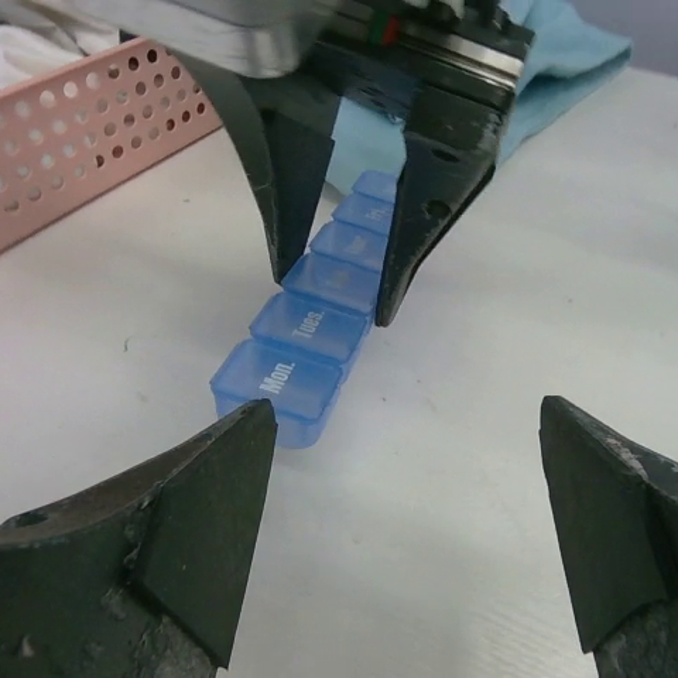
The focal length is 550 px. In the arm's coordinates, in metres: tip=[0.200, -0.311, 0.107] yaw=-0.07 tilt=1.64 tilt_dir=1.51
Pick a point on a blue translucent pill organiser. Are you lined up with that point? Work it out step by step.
Blue translucent pill organiser: pixel (297, 359)
Spot straight below the gripper: (398, 551)
Error right in the picture ≈ -0.037 m
Error up in the picture ≈ 0.039 m
Picture right, in the arm's axes = (cos(yaw), sin(yaw)) = (cos(-0.07), sin(-0.07)) = (0.998, -0.070)
Picture up, in the arm's axes = (-sin(yaw), cos(yaw)) = (0.070, 0.998)
Move = error right × picture right + error up × picture up = -0.037 × (0.998, -0.070) + 0.039 × (0.070, 0.998) = (-0.034, 0.042) m
Goal = tip + move = (0.200, -0.311) + (-0.034, 0.042) = (0.166, -0.269) m
Length of the move = √((-0.034)² + 0.042²) = 0.054 m
Lined up (within 0.02 m)? 0.054 ≥ 0.02, so no
